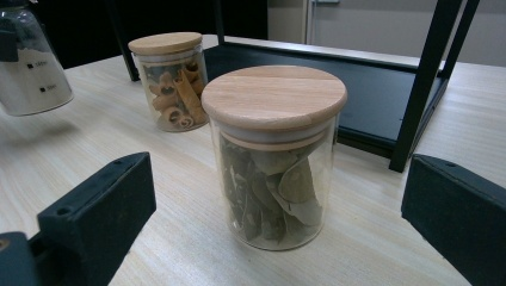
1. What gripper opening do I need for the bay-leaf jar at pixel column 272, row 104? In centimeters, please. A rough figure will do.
6 centimeters
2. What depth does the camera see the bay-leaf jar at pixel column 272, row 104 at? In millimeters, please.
110 millimeters.
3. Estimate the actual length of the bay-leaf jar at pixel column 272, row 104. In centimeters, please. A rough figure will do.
close to 10 centimeters
